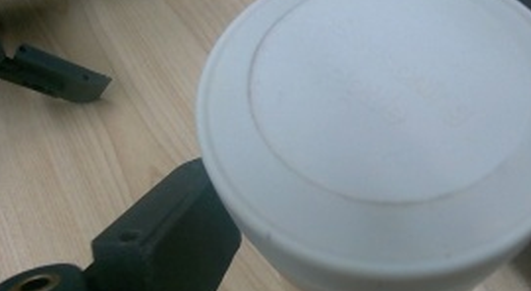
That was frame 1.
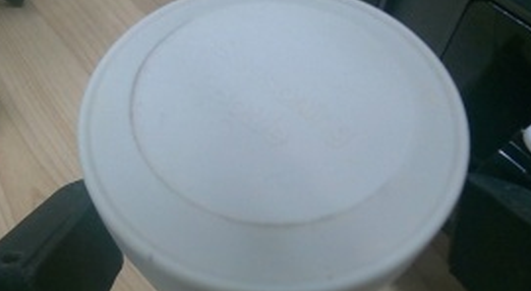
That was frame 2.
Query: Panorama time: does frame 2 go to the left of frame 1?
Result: no
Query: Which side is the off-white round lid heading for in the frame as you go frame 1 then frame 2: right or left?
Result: left
